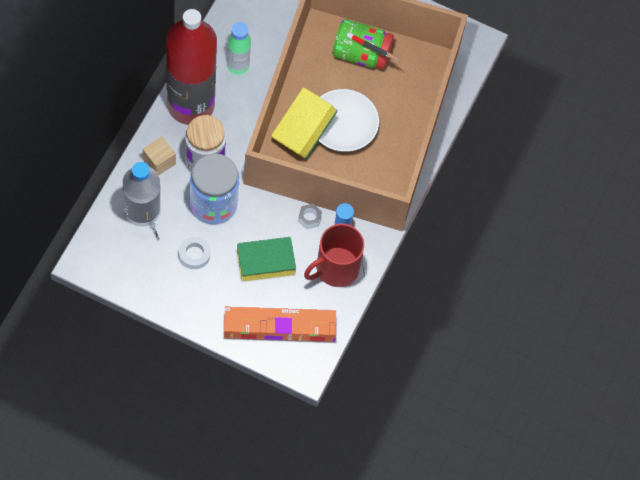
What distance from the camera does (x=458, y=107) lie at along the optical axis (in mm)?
3690

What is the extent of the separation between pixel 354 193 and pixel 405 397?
29.03 inches

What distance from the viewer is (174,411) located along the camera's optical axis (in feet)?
13.313

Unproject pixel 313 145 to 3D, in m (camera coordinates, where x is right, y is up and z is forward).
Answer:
(-0.012, 0.171, 3.595)

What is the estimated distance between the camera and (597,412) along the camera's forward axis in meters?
4.116

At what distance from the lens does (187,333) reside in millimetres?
3470

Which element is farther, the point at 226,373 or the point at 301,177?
the point at 226,373

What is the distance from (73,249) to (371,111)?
60.0 centimetres

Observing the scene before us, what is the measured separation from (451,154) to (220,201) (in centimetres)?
99.1

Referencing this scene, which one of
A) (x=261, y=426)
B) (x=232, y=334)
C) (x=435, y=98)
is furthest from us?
(x=261, y=426)

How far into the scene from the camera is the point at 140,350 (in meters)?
4.108

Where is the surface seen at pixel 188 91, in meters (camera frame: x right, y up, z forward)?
(-0.233, 0.263, 3.523)

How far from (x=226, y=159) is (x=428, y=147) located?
39.7 cm

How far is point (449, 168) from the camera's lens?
4328 millimetres

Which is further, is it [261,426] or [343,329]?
[261,426]

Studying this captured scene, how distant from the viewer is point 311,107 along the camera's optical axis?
11.754 feet

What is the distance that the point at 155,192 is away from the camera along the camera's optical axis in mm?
3452
